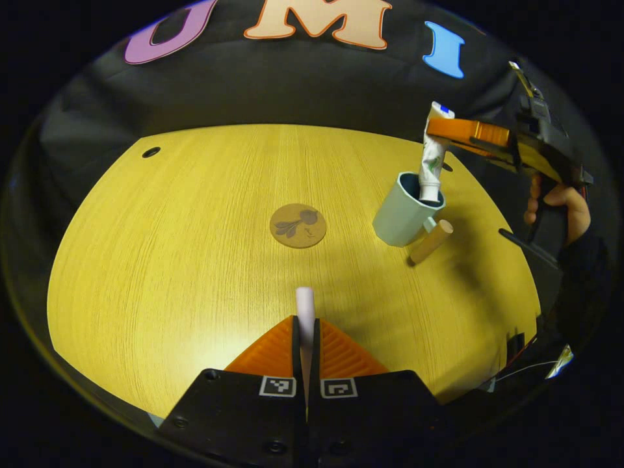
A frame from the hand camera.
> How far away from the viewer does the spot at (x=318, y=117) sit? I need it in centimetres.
approx. 50.9 cm
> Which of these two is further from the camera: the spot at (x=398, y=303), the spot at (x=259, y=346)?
the spot at (x=398, y=303)
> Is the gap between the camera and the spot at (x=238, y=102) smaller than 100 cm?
yes
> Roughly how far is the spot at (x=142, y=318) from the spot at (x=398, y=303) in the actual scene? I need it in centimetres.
approx. 30.7 cm
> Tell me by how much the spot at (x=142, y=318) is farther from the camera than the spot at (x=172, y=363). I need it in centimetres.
approx. 2.1 cm
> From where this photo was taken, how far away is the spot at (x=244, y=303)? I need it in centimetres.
approx. 20.0 cm
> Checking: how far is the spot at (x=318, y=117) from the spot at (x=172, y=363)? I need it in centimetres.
approx. 66.9 cm
